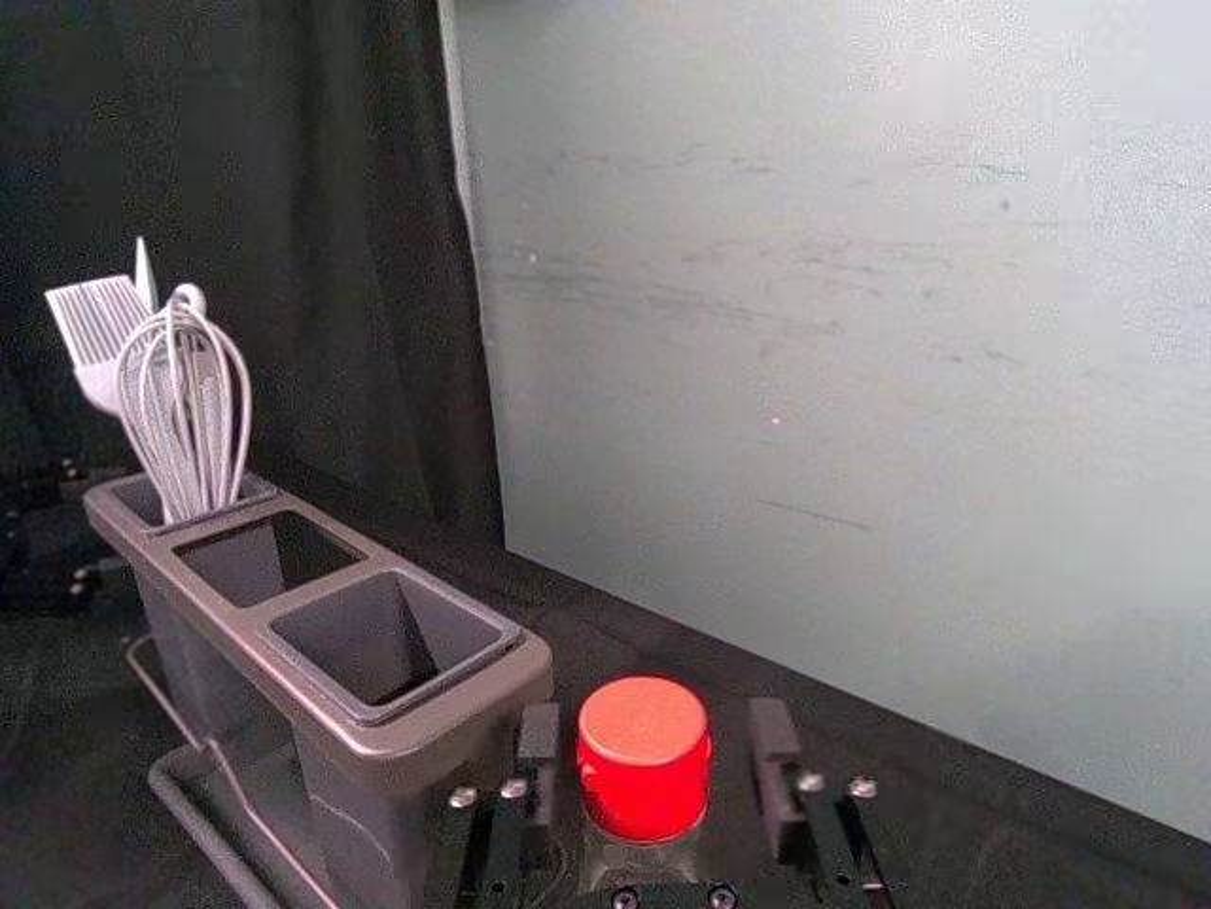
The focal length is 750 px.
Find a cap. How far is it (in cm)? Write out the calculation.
Position in the image: (640, 730)
Opposite edges: (644, 677), (644, 841)
Apparent span = 841 − 677 = 164 px
Physical span ≈ 3.5 cm
Distance = focal length × physical span / apparent span = 750 × 3.5 / 164 = 16.0 cm
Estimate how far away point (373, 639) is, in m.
0.245
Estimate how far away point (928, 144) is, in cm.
57.9
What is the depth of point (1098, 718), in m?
0.630
